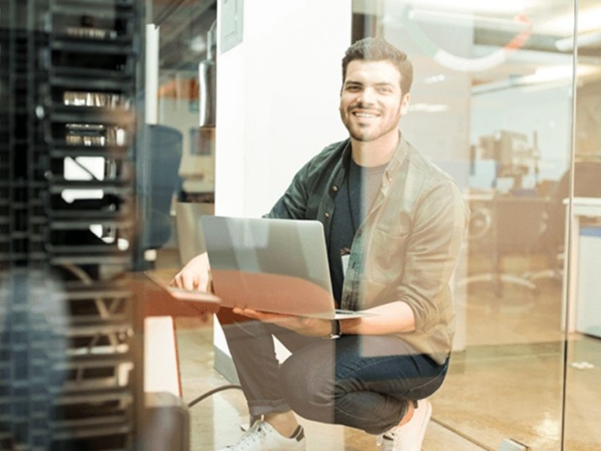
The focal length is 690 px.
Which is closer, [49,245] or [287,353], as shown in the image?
[49,245]

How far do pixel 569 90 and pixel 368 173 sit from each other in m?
4.83

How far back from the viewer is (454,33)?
3151mm

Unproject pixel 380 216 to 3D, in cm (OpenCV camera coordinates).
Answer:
(15, -2, 130)

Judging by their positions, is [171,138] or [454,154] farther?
[454,154]

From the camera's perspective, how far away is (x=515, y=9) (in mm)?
4955

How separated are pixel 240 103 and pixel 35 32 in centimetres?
72

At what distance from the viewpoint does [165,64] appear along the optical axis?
61 cm

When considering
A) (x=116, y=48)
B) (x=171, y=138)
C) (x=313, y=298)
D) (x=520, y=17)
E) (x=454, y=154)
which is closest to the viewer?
(x=116, y=48)

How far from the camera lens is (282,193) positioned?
1.06m

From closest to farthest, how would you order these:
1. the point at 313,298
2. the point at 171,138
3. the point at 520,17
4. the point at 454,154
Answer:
the point at 171,138
the point at 313,298
the point at 454,154
the point at 520,17

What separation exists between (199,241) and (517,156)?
472 centimetres

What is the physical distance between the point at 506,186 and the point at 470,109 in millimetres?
1039

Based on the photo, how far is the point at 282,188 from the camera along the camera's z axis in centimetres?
106

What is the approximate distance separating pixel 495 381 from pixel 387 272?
1297 millimetres

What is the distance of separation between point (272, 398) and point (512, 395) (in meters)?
1.35

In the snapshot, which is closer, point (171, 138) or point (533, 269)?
point (171, 138)

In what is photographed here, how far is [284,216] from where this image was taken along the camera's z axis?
105 centimetres

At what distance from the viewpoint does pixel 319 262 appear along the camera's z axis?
1066 millimetres

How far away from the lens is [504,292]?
4.07 m

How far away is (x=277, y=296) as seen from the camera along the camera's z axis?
100 centimetres

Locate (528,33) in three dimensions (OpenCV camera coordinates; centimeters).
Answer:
(181, -152, 543)

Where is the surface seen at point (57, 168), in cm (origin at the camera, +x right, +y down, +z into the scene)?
(-8, -2, 23)
